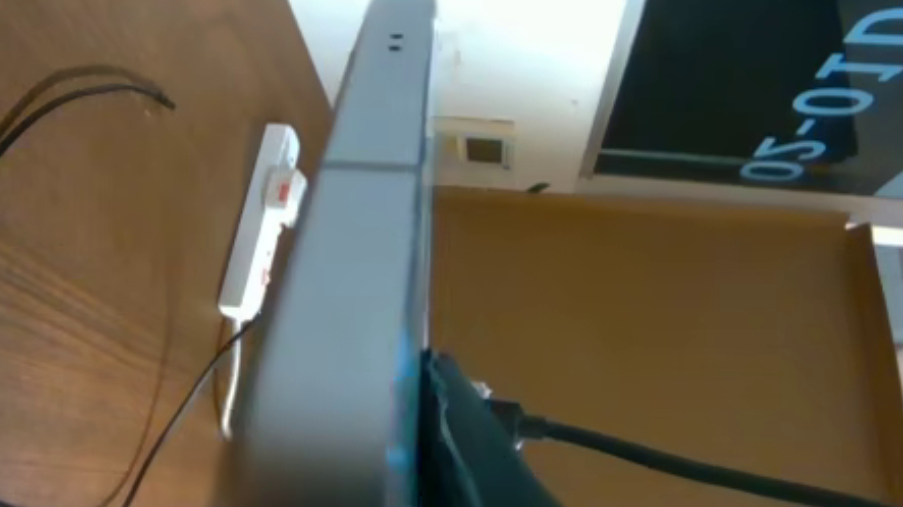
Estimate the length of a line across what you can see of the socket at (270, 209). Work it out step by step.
Real size ≈ 21.3 cm
Opposite edges: (239, 326), (293, 128)
Size in the image = √((293 − 239)² + (326 − 128)²) = 205 px
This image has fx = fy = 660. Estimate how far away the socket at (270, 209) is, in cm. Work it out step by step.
Depth = focal length × real size / size in the image = 660 × 21.3 / 205 = 68.6 cm
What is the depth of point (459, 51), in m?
0.785
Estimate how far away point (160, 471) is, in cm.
54.2
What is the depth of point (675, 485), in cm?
85.3
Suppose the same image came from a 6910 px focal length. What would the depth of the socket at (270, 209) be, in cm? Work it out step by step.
Depth = focal length × real size / size in the image = 6910 × 21.3 / 205 = 718.0 cm
